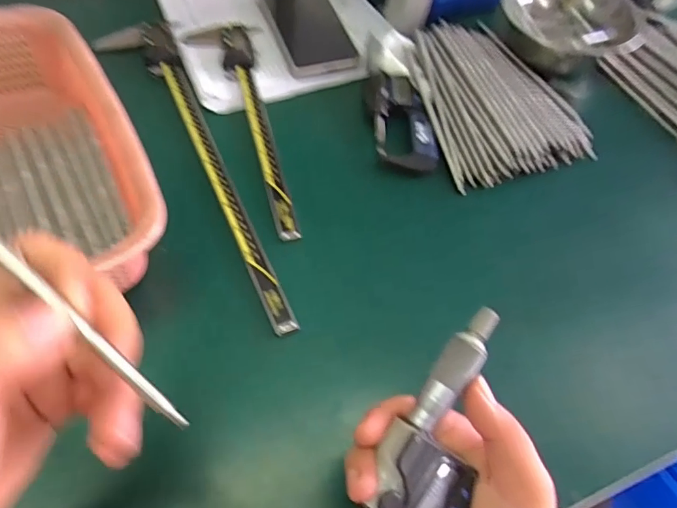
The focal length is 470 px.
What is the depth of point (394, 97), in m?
0.419
